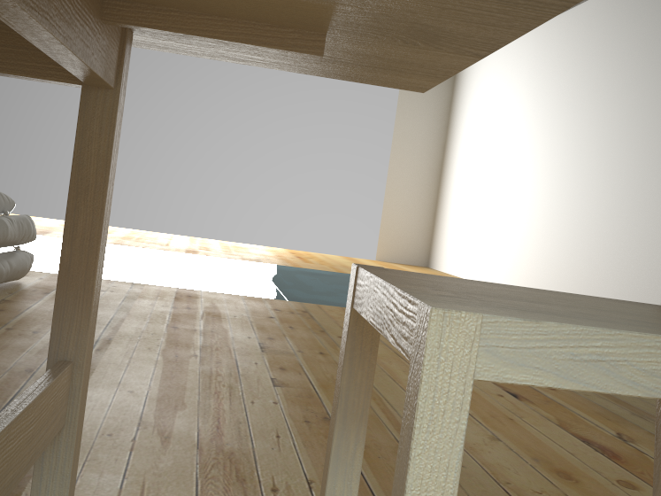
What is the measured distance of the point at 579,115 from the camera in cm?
613

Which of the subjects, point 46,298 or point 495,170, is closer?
point 46,298

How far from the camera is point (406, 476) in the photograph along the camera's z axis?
578mm

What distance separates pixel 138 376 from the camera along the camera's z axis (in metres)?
2.07

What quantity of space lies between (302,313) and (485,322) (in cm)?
321

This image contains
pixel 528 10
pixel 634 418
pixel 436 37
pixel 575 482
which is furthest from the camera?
pixel 634 418

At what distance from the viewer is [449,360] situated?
0.57 m

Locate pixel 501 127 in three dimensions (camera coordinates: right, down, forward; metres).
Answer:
(1.69, -1.19, 7.73)

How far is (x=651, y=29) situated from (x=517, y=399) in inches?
148

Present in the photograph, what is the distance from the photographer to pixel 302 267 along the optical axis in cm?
674

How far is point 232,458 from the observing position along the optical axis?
1.52 m

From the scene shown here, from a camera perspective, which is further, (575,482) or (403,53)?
(575,482)

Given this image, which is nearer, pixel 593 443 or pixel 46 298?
pixel 593 443

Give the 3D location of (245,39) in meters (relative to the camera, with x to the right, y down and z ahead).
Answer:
(-0.11, -0.26, 0.98)

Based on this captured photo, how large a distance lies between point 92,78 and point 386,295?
21.0 inches

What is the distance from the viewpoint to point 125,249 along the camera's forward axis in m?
6.04

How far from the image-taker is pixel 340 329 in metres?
3.40

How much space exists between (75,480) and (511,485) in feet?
2.82

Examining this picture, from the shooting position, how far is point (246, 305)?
12.4 ft

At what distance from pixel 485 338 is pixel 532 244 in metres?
6.31

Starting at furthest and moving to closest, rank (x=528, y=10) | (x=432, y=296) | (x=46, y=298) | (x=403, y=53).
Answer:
(x=46, y=298) → (x=403, y=53) → (x=528, y=10) → (x=432, y=296)

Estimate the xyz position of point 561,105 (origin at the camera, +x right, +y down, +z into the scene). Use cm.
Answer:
(191, -117, 646)

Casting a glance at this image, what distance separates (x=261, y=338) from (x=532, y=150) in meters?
4.67
